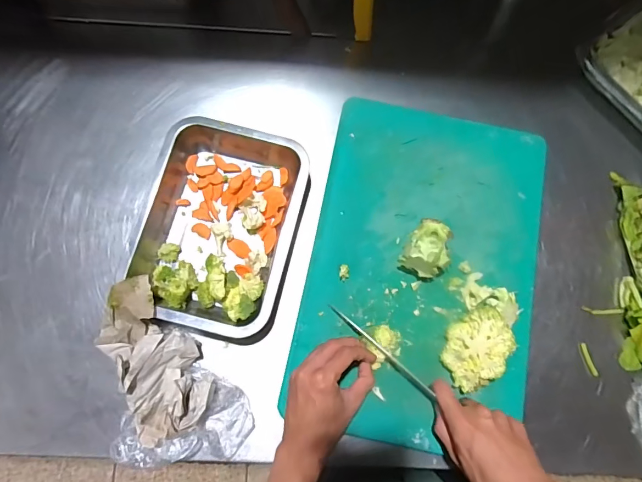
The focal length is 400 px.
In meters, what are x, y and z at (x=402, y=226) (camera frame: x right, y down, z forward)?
(0.111, -0.020, 0.543)

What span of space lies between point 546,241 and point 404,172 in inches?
8.64

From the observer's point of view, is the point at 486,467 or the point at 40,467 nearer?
the point at 486,467

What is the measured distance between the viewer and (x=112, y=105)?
1.857 feet

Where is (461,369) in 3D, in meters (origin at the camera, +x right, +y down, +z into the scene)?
(0.170, 0.156, 0.490)

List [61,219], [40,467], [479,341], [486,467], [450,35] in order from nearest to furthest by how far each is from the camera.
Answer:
1. [486,467]
2. [479,341]
3. [61,219]
4. [450,35]
5. [40,467]

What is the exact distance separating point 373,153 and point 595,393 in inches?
16.78

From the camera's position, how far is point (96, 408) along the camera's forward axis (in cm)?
48.9

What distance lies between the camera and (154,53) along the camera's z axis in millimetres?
594

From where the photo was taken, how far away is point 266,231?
21.22 inches

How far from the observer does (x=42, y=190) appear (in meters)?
0.54

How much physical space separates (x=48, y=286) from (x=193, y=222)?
7.94 inches

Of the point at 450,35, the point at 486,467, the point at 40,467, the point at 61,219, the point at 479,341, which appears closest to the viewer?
the point at 486,467

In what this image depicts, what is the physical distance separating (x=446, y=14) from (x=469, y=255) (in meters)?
0.37

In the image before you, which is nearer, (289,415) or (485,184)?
(289,415)

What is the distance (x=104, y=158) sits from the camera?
0.55 m

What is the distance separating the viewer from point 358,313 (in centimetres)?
51.9

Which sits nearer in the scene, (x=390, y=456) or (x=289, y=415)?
(x=289, y=415)

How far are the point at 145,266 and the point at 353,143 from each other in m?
0.33

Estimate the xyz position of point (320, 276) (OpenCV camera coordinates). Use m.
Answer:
(-0.001, 0.047, 0.528)

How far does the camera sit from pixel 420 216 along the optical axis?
548 mm

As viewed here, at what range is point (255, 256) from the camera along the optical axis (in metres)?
0.52

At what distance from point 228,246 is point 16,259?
0.28 metres
